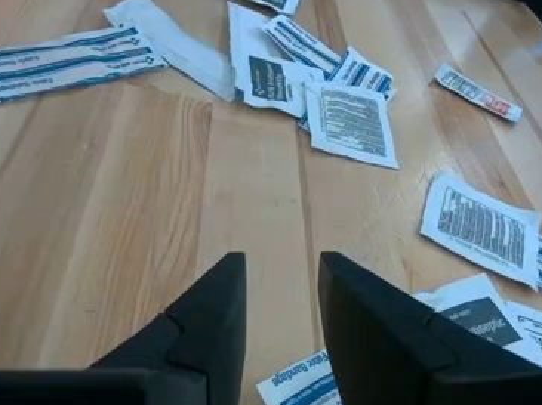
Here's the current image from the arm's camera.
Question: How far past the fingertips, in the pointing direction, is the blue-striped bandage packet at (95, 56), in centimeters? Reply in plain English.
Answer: The along-axis distance from the fingertips to the blue-striped bandage packet at (95, 56) works out to 15.3 centimeters.

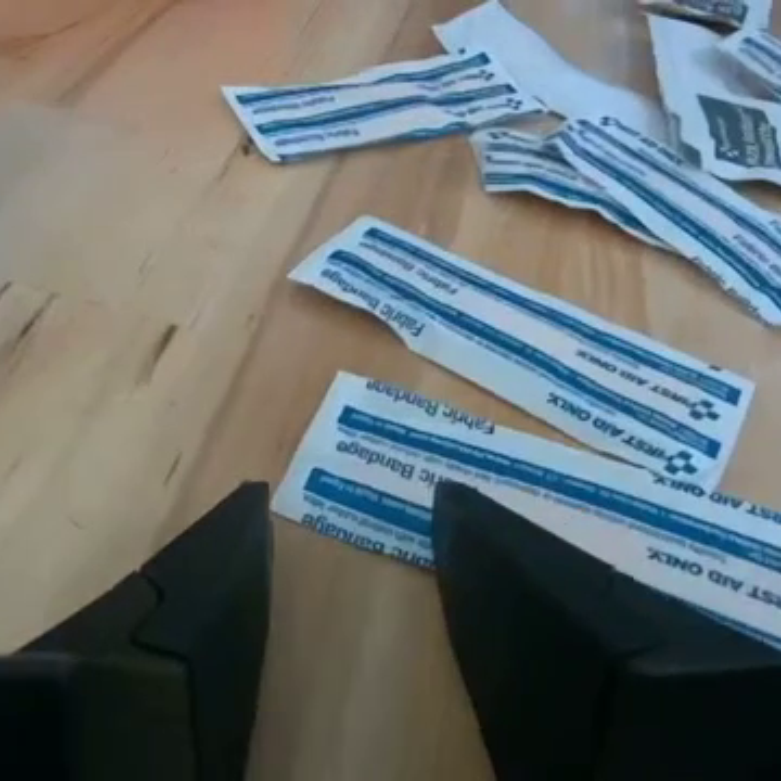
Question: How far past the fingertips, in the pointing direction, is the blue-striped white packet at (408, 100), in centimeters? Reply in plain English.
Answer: The along-axis distance from the fingertips to the blue-striped white packet at (408, 100) works out to 12.6 centimeters.

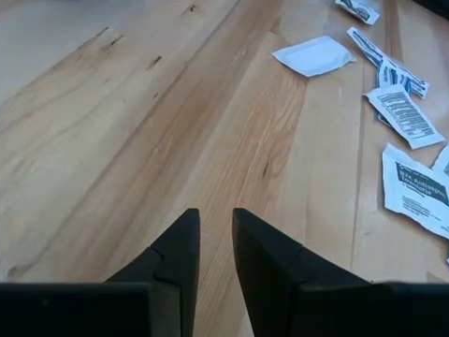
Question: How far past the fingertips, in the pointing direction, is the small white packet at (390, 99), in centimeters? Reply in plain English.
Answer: The along-axis distance from the fingertips to the small white packet at (390, 99) works out to 15.3 centimeters.

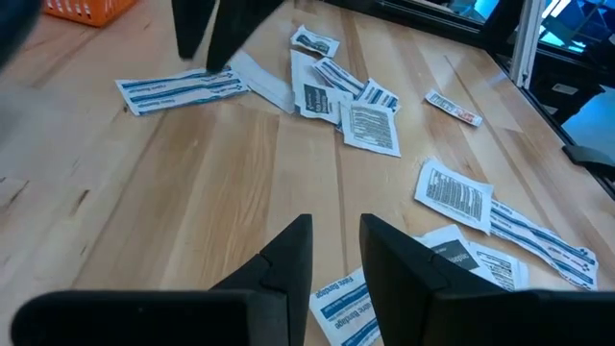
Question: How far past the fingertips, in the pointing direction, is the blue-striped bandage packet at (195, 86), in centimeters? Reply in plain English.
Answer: The along-axis distance from the fingertips to the blue-striped bandage packet at (195, 86) works out to 14.8 centimeters.

